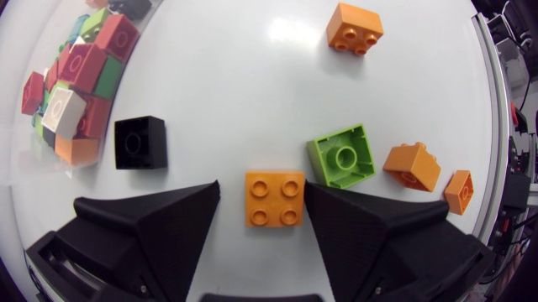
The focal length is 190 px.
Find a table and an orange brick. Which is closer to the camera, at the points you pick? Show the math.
Table: pixel (235, 75), depth: about 12.2 cm
Orange brick: pixel (275, 199), depth: about 9.7 cm
Comparison: 9.7 < 12.2
Closer: orange brick
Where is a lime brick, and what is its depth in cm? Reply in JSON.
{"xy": [344, 157], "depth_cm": 10.5}
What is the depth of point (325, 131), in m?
0.119
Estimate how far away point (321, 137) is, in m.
0.096
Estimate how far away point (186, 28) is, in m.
0.125
